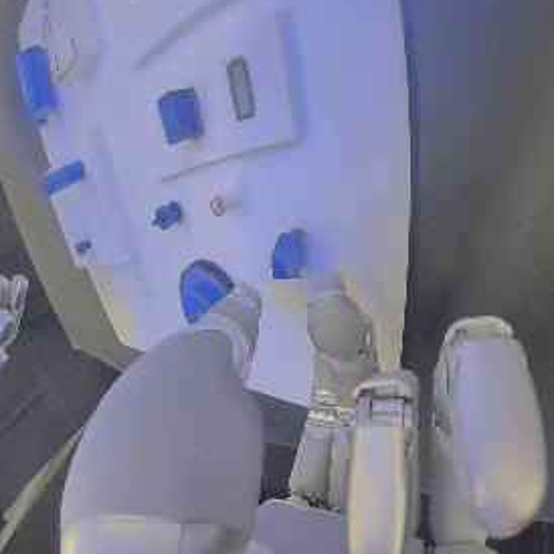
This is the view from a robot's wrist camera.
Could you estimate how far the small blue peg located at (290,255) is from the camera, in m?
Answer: I'd estimate 0.14 m.
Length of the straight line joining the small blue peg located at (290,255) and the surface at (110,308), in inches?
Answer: Close to 12 in.
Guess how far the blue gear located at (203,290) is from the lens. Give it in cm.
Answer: Maybe 20 cm.
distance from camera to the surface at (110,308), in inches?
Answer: I'd say 14 in.
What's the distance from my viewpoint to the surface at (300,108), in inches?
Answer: Looks like 5 in.
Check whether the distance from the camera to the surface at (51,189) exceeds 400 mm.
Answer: Nope.
